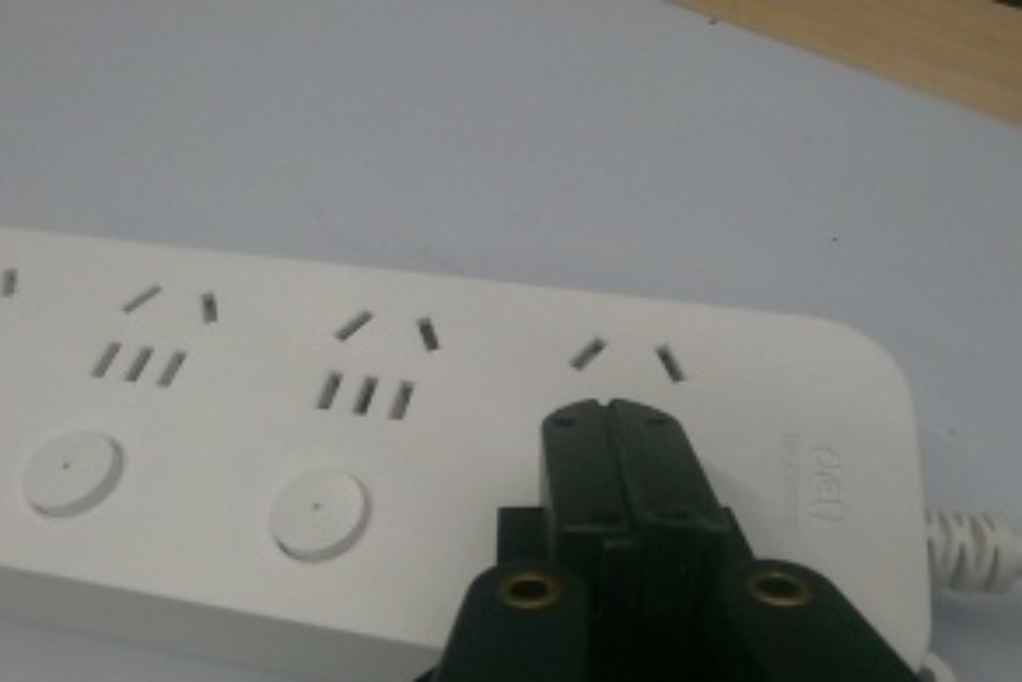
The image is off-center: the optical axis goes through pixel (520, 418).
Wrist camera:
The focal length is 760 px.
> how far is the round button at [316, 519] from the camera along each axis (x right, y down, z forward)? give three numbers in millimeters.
[-30, 15, 112]
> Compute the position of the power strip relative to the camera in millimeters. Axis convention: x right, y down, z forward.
[-54, 5, 122]
